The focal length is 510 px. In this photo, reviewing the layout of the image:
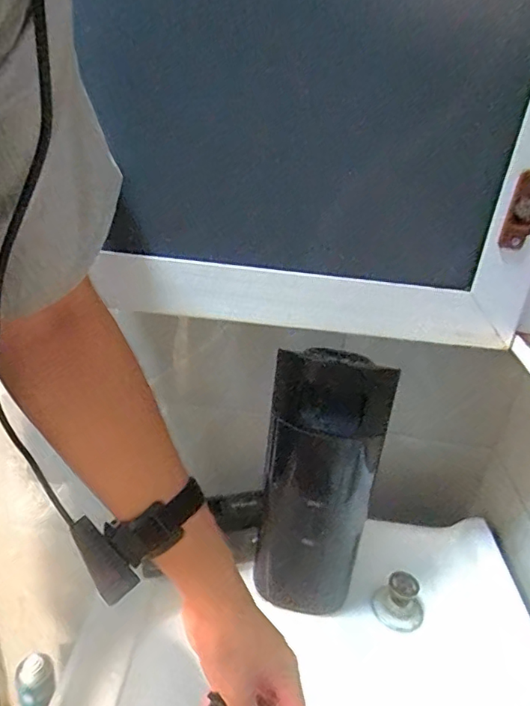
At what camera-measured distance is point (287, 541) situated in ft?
1.920

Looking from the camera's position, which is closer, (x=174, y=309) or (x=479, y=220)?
(x=479, y=220)

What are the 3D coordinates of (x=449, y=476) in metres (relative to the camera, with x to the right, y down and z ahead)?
(0.256, 0.171, 0.709)

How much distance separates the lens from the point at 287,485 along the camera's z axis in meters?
0.531

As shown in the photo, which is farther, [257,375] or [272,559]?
[257,375]

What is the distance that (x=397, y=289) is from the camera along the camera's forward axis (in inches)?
16.67

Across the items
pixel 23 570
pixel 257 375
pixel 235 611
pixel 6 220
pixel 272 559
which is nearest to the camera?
pixel 6 220

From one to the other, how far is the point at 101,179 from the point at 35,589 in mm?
856

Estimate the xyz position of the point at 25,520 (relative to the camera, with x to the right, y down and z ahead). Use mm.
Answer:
(-418, 293, 893)

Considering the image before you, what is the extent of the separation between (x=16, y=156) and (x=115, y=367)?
0.167 meters

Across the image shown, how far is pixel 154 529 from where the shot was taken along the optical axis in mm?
391

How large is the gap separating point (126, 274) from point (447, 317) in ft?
0.925

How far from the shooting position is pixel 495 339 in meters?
0.438

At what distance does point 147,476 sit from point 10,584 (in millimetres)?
734

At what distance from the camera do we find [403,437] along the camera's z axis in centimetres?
74.2

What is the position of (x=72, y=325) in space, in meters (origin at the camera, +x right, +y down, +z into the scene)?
(-0.142, -0.020, 0.377)

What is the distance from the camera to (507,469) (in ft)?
2.135

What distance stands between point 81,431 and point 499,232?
1.186ft

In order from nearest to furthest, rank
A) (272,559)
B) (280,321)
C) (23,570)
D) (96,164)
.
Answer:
(96,164) → (280,321) → (272,559) → (23,570)

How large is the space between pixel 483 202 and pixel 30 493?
0.822m

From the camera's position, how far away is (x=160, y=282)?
17.53 inches

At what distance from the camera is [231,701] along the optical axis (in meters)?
0.395

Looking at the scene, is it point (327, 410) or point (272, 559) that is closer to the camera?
point (327, 410)
